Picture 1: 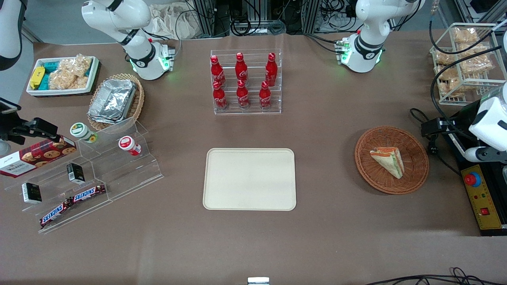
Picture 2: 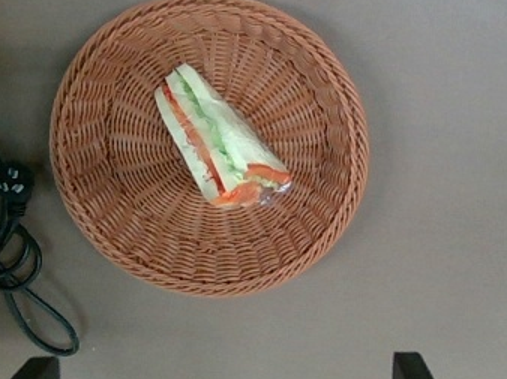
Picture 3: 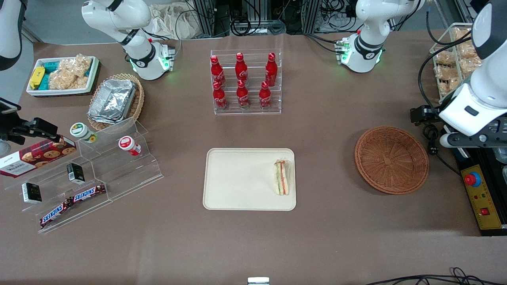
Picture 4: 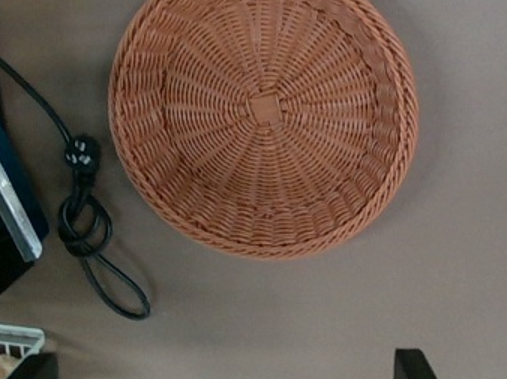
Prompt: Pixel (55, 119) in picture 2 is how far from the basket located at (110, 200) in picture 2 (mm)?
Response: Estimated: 99 mm.

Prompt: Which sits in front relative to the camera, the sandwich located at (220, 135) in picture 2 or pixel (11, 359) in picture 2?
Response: That would be the sandwich located at (220, 135) in picture 2.

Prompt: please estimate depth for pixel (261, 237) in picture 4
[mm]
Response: 607 mm, roughly.

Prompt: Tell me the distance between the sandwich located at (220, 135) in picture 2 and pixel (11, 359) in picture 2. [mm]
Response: I get 394 mm.

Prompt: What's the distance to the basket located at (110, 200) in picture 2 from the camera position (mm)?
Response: Looks like 602 mm.

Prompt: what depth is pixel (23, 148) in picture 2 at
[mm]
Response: Somewhere near 615 mm.

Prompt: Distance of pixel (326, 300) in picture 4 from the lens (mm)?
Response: About 663 mm.

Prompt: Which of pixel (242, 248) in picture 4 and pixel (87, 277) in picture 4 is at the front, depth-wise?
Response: The nearer one is pixel (242, 248) in picture 4.

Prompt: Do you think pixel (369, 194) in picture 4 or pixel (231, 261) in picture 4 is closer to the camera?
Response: Pixel (369, 194) in picture 4, I think.

